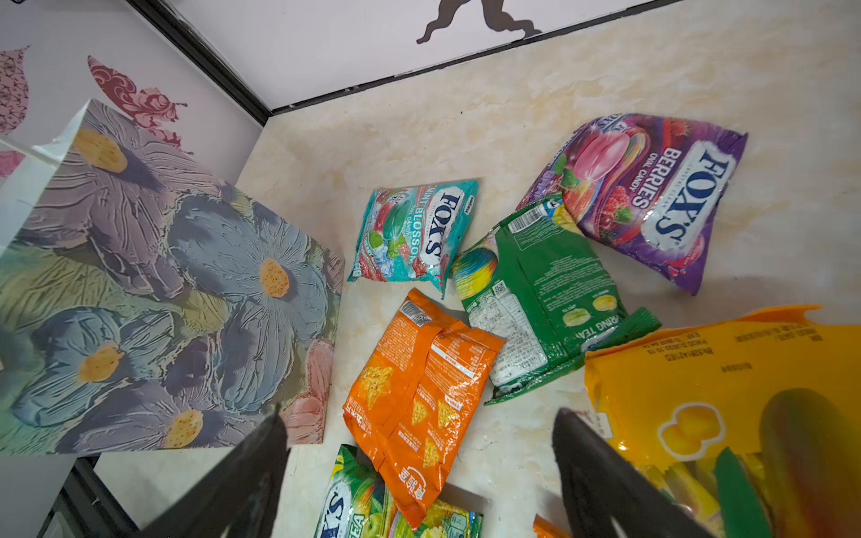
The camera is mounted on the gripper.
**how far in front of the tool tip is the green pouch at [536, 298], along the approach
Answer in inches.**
~5.6 in.

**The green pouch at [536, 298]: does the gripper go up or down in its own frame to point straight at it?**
Down.

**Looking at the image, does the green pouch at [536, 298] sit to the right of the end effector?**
Yep.

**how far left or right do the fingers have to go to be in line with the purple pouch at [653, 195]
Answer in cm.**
Right by 19.5 cm.

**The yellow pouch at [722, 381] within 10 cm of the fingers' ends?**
Nope.

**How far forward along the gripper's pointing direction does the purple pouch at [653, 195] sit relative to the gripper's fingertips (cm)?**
~17.6 cm.

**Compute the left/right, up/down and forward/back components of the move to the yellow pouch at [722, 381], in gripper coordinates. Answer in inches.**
Right by 6.7 in / down by 1.9 in / forward by 2.2 in.

